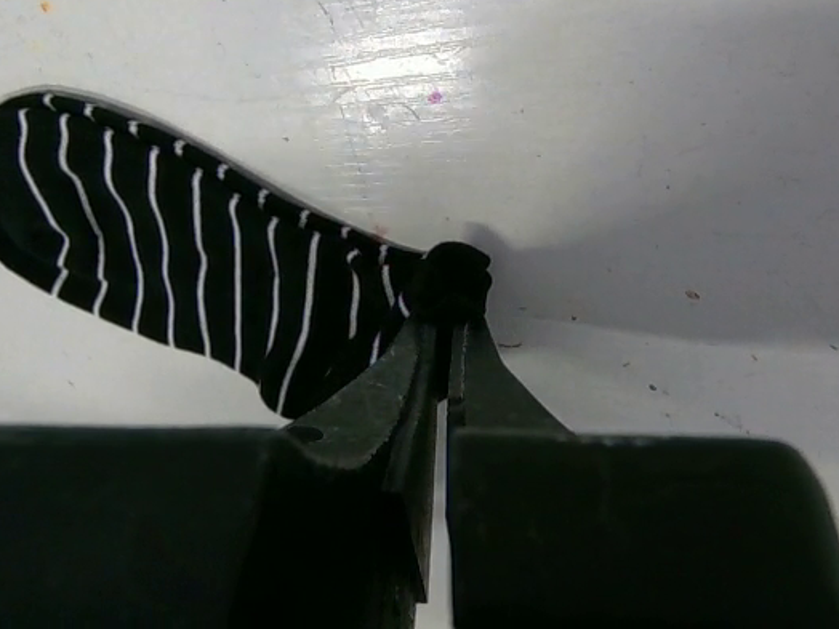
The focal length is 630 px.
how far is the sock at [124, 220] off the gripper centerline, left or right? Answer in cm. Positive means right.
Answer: -9.2
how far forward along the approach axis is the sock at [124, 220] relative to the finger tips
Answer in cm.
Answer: 3.4
